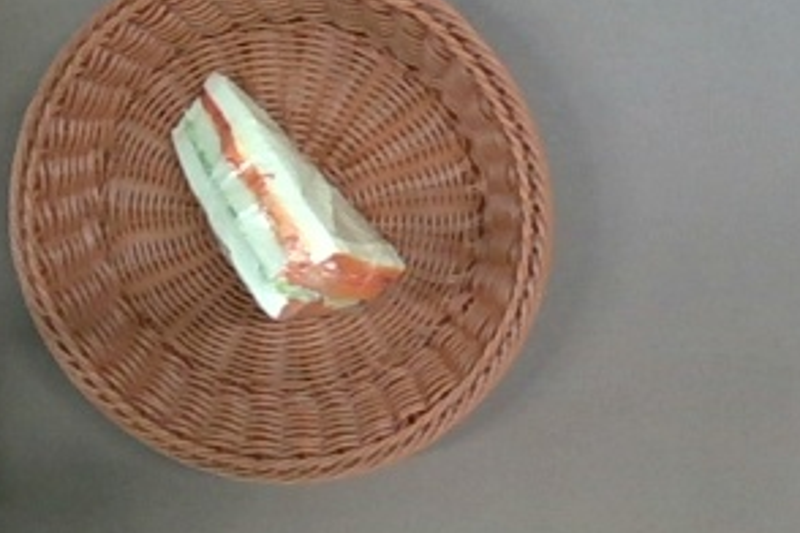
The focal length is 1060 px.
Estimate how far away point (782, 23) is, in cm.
60.9
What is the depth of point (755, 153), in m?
0.622
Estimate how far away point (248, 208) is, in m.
0.523
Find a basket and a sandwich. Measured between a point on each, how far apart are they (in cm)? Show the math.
Basket: at (115, 322), depth ≈ 61.0 cm
Sandwich: at (287, 199), depth ≈ 51.8 cm
Gap across the image ≈ 13.1 cm
Depth gap = 61.0 − 51.8 = 9.2 cm
Straight-line distance = √(gap across the image² + depth gap²) = √(13.1² + 9.2²) = 16.0 cm
